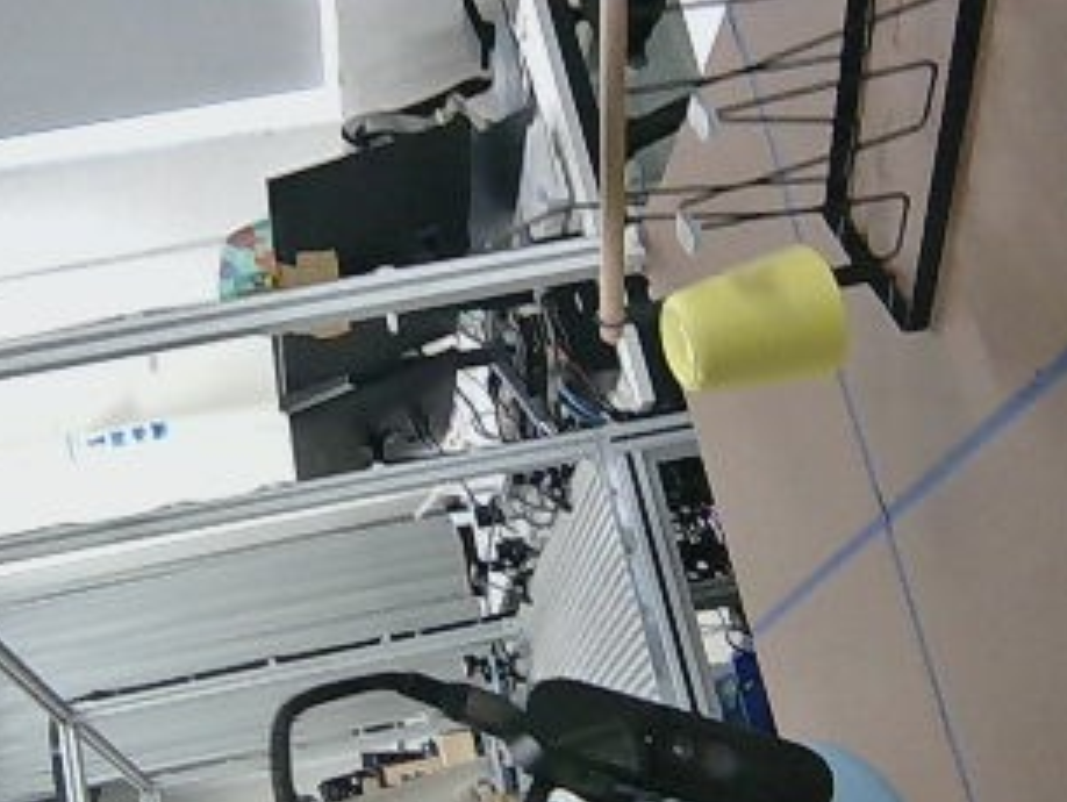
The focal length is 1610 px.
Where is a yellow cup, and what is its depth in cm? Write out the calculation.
Location: (758, 322)
Endpoints: (664, 332), (840, 306)
Span in pixels = √((840 - 664)² + (332 - 306)²) = 178 px
True span ≈ 9.7 cm
Depth = focal length × true span / span in pixels = 1610 × 9.7 / 178 = 87.7 cm
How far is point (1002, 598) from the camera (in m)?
0.93
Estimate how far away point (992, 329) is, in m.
0.87
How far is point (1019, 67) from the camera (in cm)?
78.9
